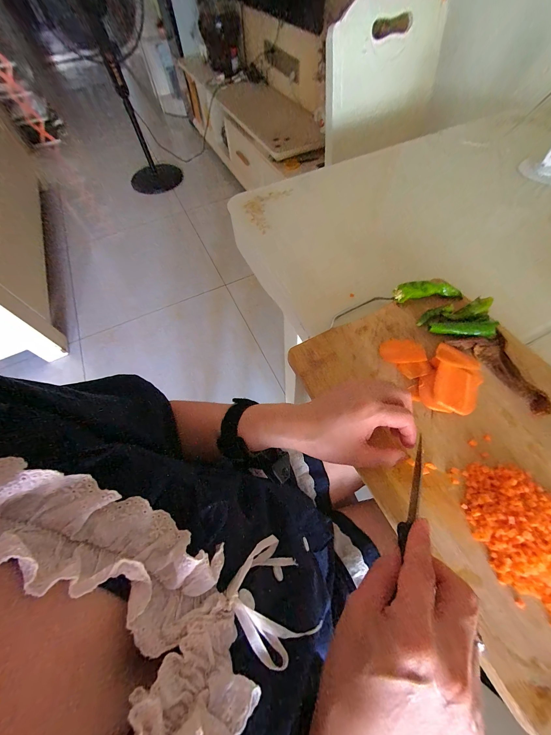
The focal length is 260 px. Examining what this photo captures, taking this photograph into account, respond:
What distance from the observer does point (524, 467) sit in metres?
0.242

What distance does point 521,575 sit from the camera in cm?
20.5

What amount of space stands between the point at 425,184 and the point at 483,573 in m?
0.761

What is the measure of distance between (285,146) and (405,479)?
1.700 m

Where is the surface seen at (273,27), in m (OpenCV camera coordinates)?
(-0.010, -1.801, 1.375)

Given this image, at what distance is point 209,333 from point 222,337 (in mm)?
79

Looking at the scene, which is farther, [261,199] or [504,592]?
[261,199]

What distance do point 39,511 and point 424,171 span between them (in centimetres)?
86.9

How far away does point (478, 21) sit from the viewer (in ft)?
2.192

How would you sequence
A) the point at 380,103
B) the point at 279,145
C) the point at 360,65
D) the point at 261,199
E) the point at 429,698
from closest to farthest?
the point at 429,698 → the point at 261,199 → the point at 360,65 → the point at 380,103 → the point at 279,145

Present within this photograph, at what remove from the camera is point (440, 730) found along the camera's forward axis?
134 millimetres

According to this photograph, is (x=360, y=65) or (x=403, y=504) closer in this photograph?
(x=403, y=504)

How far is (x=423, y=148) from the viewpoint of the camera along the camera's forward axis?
1.975 ft

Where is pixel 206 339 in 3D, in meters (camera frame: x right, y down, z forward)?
(-0.382, -0.155, 1.437)

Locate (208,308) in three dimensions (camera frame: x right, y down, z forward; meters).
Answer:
(-0.368, -0.325, 1.432)

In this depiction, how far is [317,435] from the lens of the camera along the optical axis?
0.755ft

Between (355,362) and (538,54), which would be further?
(538,54)

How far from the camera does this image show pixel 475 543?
218mm

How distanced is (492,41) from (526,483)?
108.5 centimetres

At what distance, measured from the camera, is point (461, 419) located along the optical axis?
10.57 inches

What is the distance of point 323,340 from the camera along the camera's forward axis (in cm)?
31.9

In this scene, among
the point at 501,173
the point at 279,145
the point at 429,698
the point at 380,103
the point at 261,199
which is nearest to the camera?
the point at 429,698

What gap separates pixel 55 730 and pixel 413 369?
1.117ft
